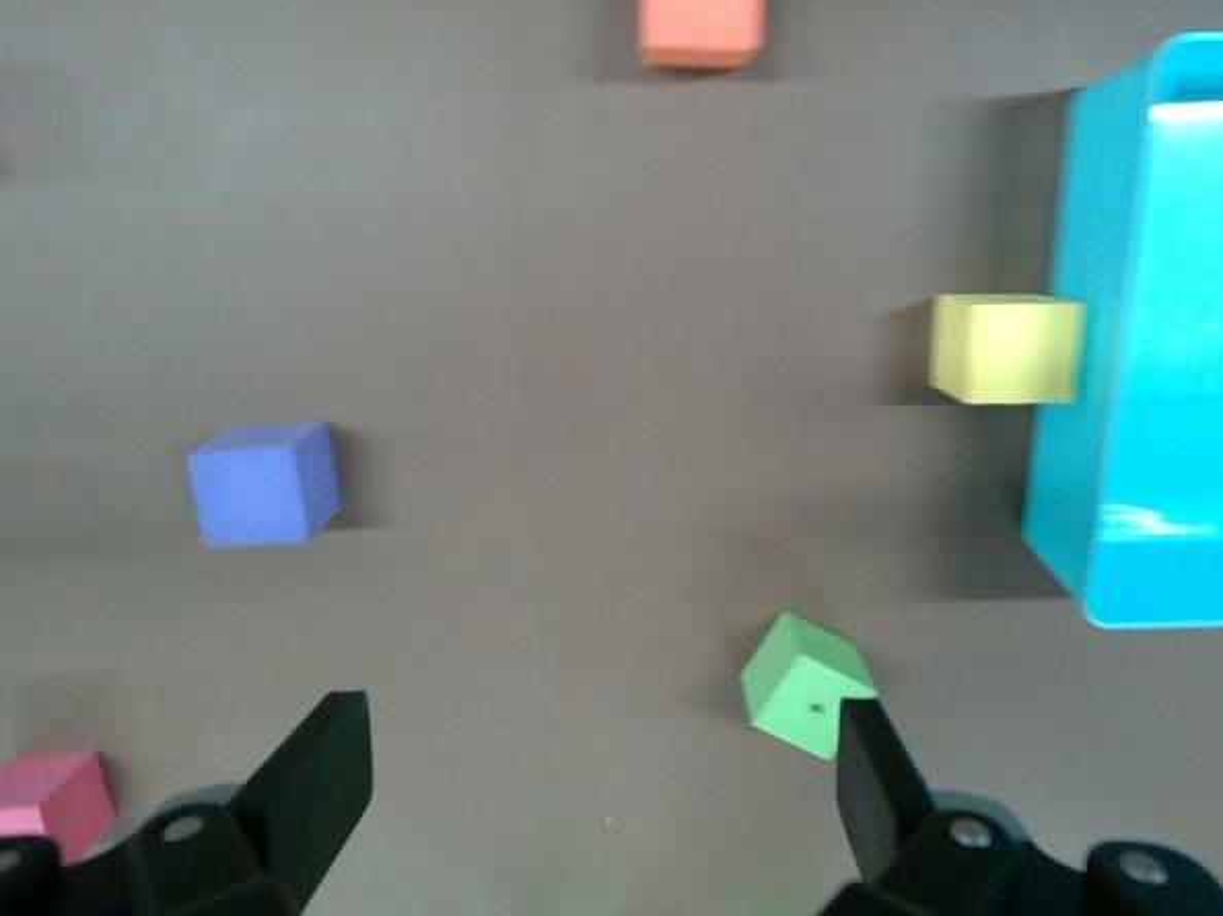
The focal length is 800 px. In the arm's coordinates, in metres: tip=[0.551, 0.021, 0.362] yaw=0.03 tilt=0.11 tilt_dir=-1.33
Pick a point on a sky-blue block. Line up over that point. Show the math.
Sky-blue block: at (262, 478)
Spot straight below the gripper: (628, 391)
Offset right in the image ~ -0.217 m
Offset up in the image ~ -0.039 m
Image right, in the arm's axes = (cos(yaw), sin(yaw)) = (cos(0.03), sin(0.03)) = (1.000, 0.030)
Image up, in the arm's axes = (-sin(yaw), cos(yaw)) = (-0.030, 1.000)
Move = offset right * image right + offset up * image up = -0.217 * (1.000, 0.030) + (-0.039) * (-0.030, 1.000) = (-0.216, -0.046) m
New position = tip + move = (0.551, 0.021) + (-0.216, -0.046) = (0.335, -0.025) m
Distance to move = sqrt((-0.216)**2 + (-0.046)**2) = 0.221 m
Lined up to begin with (within 0.02 m)? 0.221 >= 0.02, so no
